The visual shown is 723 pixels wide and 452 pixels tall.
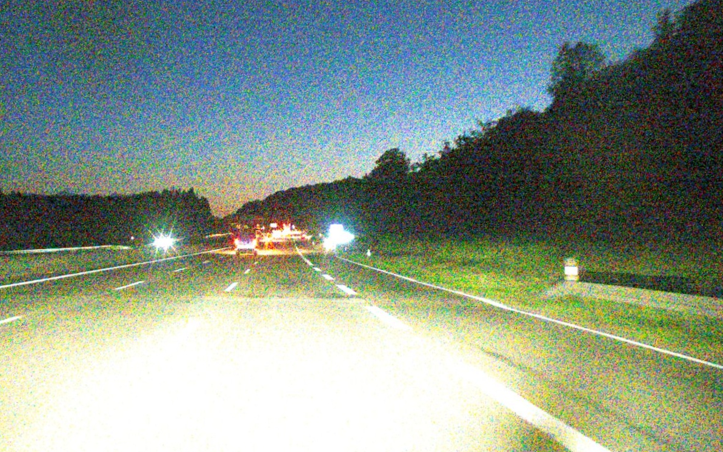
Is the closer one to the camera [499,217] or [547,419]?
[547,419]

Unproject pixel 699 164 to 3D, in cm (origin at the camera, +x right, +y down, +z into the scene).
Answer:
(924, -160, 2759)

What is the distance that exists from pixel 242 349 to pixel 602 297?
36.5 feet

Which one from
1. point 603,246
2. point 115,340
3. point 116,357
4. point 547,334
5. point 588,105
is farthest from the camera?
point 588,105

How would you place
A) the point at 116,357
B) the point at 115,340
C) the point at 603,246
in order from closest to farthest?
1. the point at 116,357
2. the point at 115,340
3. the point at 603,246

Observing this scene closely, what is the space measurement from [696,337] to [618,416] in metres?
7.42

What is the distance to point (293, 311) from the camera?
2224cm

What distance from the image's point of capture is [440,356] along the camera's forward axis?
13781 mm

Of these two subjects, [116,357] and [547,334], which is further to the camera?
[547,334]

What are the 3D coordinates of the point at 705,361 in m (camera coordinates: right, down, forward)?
(4.67, 1.76, 13.68)

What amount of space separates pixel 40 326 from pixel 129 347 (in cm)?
403

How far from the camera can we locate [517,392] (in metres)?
10.6

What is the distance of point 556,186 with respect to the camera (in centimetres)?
4591

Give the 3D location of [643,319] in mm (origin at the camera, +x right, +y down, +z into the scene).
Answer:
(5318, 1695, 18914)

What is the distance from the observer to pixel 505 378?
11.7 m

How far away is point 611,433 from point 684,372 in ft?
14.4

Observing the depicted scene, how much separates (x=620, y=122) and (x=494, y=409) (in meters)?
36.6

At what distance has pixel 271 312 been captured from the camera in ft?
71.4

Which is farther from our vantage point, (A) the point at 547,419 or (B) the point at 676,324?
(B) the point at 676,324

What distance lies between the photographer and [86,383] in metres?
10.6

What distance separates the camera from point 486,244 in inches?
2055

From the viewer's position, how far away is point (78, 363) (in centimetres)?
1244

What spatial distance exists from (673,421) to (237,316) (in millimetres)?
12765
